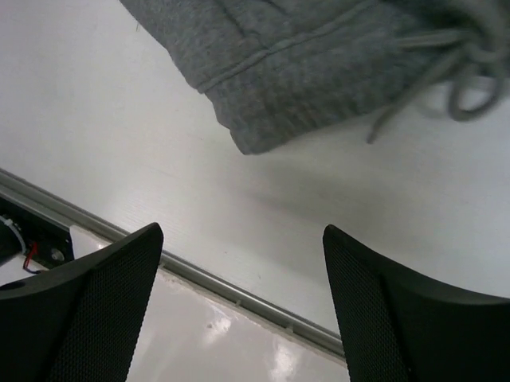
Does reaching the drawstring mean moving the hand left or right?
Right
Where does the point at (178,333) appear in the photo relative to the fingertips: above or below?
Below
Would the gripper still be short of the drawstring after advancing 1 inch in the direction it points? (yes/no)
Yes
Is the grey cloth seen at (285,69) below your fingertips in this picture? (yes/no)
No
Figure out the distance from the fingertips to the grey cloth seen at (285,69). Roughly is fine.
3 inches
